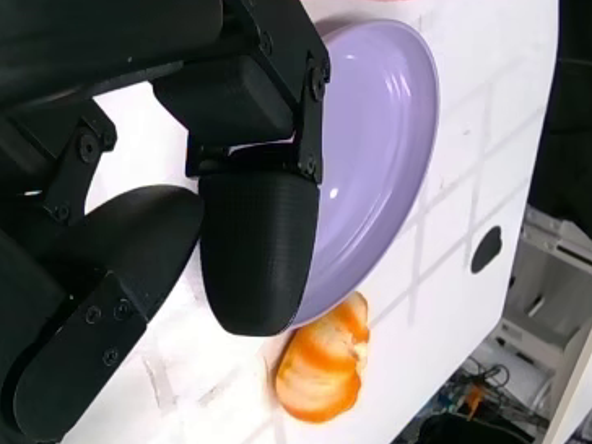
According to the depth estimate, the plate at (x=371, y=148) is 453 mm from the camera.
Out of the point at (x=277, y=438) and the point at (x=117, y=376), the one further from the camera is the point at (x=277, y=438).
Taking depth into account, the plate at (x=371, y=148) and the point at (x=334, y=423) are 307 mm apart.
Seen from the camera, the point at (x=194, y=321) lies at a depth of 391 mm.
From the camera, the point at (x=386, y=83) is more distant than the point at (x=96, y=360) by 332 mm.
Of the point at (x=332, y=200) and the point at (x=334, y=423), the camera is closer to the point at (x=332, y=200).
